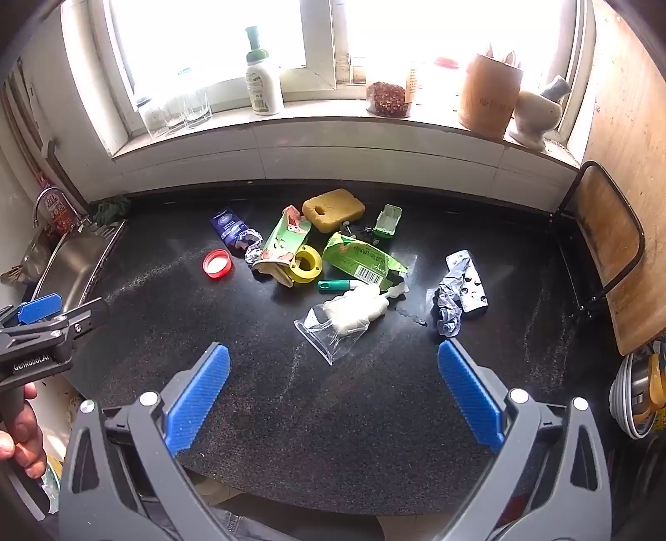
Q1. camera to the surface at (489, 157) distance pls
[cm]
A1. about 36.3 centimetres

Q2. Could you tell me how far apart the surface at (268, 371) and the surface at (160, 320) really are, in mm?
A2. about 229 millimetres

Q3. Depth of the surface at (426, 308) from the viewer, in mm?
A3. about 362 millimetres

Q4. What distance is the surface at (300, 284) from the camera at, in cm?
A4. about 39.7 centimetres

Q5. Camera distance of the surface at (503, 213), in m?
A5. about 0.437 metres

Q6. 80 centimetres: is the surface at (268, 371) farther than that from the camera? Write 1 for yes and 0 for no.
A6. 0

